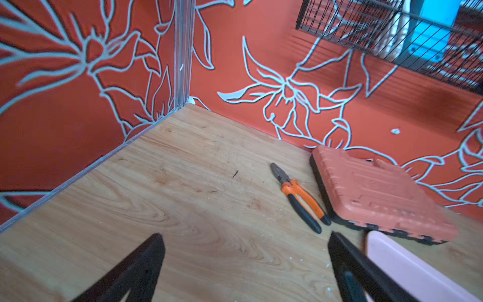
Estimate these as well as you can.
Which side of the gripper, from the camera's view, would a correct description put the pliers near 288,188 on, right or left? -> right
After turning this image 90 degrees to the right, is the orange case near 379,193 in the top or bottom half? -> bottom
